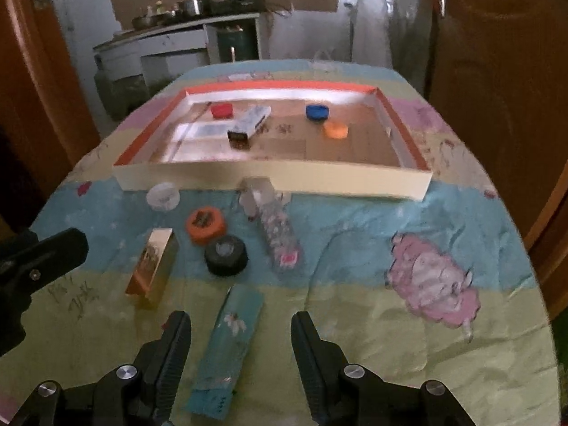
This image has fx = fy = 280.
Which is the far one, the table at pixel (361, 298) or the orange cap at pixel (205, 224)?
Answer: The orange cap.
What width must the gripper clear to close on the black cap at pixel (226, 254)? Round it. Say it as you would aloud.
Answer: Three centimetres.
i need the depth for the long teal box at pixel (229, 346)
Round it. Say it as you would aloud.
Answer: Fifteen centimetres.
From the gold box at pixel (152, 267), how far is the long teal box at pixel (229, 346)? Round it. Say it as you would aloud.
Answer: Eight centimetres.
